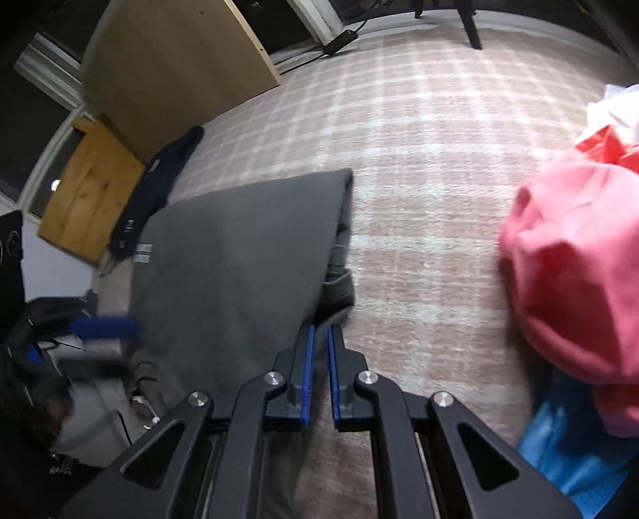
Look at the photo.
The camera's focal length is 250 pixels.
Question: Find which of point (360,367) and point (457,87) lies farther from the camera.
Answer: point (457,87)

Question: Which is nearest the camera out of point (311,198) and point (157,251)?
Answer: point (311,198)

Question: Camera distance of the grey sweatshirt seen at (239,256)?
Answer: 149 mm

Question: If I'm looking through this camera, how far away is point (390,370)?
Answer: 101 mm

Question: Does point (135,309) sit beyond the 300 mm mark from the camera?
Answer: no

